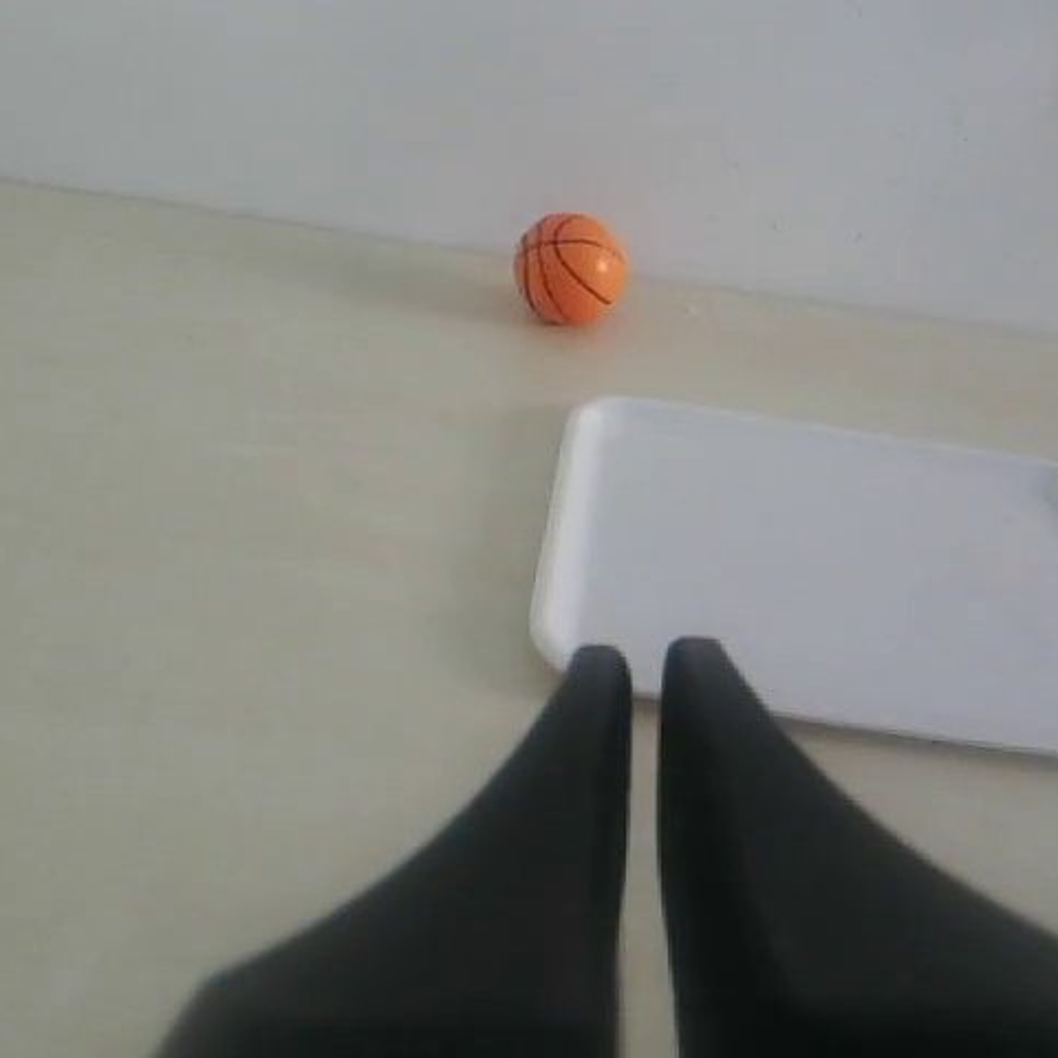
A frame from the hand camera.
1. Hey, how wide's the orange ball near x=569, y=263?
Around 62 millimeters.
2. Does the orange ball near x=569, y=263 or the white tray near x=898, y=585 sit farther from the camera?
The orange ball.
